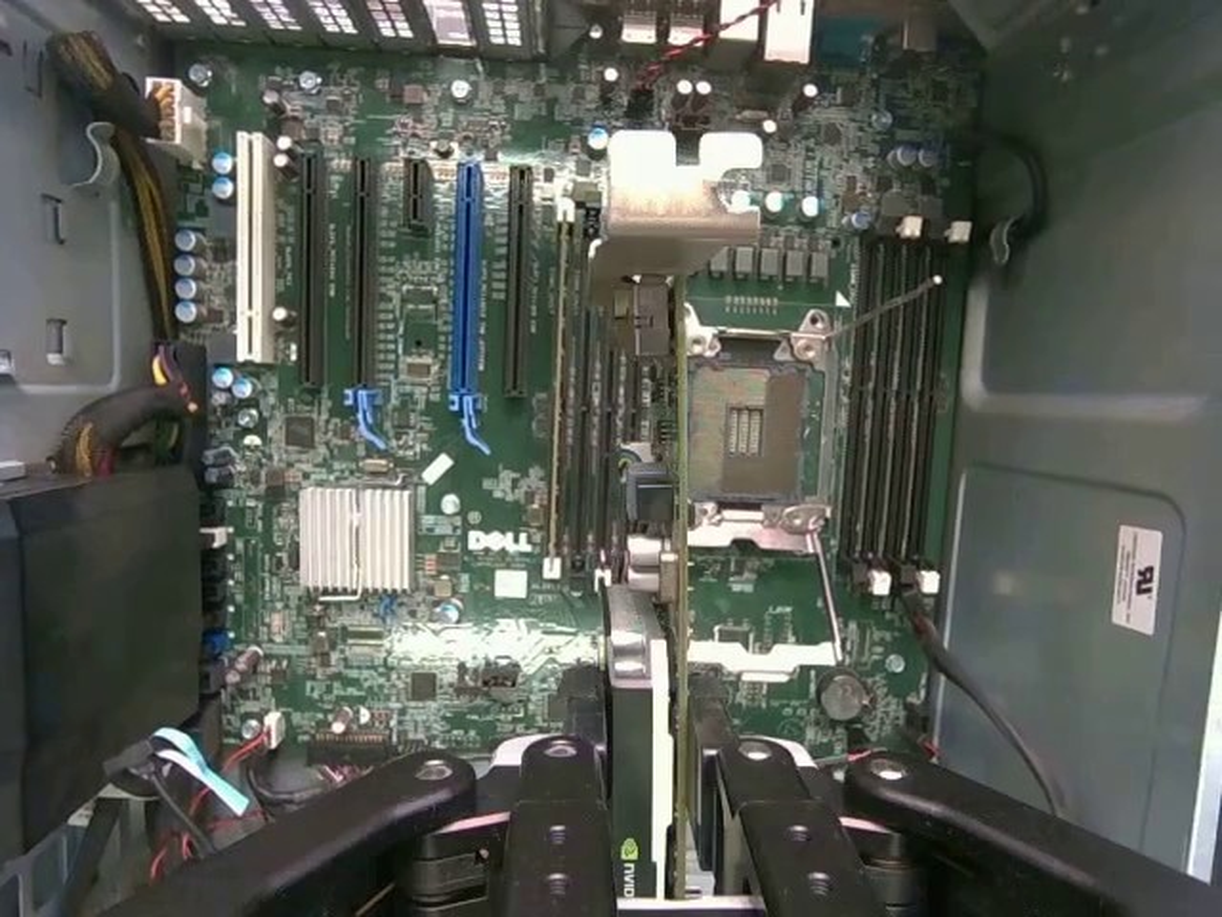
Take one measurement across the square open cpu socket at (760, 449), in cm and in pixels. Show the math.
True size ≈ 8.9 cm
Opposite edges: (760, 331), (760, 547)
Size in the image = 547 − 331 = 216 px
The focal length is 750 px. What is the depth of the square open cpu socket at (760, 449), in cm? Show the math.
Depth = focal length × true size / size in the image = 750 × 8.9 / 216 = 30.9 cm
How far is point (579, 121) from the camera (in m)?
0.30
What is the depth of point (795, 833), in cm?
8.9
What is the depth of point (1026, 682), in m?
0.27
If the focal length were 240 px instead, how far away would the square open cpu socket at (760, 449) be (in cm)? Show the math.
Depth = focal length × true size / size in the image = 240 × 8.9 / 216 = 9.9 cm
